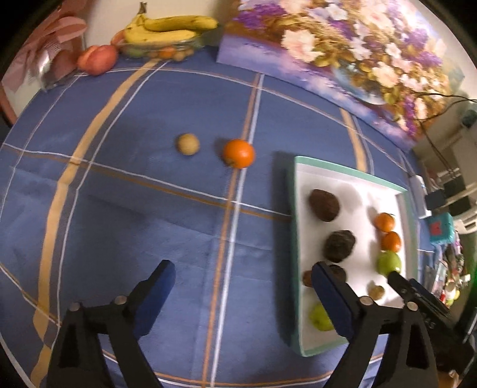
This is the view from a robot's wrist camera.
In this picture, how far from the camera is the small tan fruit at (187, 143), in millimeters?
192 millimeters
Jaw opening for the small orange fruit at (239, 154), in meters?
0.036 meters
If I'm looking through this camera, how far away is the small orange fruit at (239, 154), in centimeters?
19.2 centimeters
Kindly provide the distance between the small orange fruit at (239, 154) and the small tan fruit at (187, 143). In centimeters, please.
6.0 centimeters
